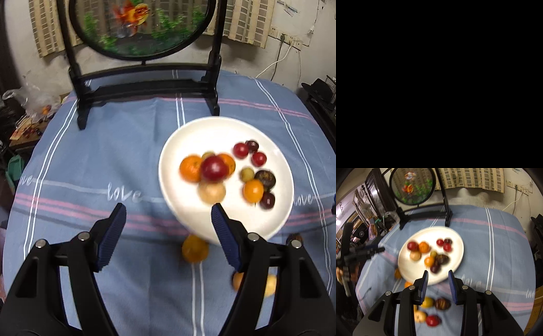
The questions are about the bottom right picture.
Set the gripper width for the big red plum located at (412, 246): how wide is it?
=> roughly 4.2 cm
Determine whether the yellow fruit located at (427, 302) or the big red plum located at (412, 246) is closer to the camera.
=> the yellow fruit
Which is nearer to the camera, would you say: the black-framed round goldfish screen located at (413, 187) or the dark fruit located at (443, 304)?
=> the dark fruit
